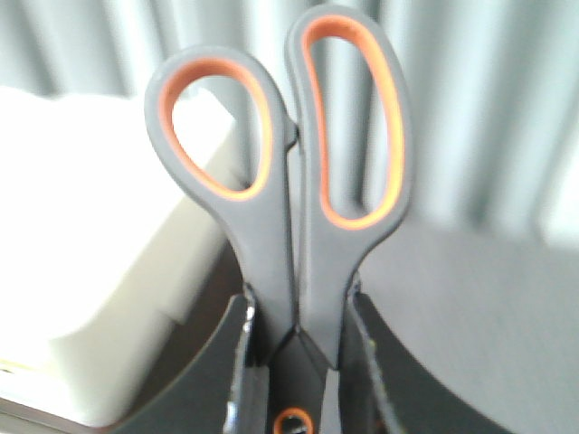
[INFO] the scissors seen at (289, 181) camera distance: 13.4 centimeters
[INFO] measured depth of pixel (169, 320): 29.8 centimeters
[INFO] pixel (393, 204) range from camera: 13.2 centimeters
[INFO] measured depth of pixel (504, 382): 41.3 centimeters
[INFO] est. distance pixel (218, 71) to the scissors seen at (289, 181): 3.8 centimeters
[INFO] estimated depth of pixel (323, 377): 12.1 centimeters
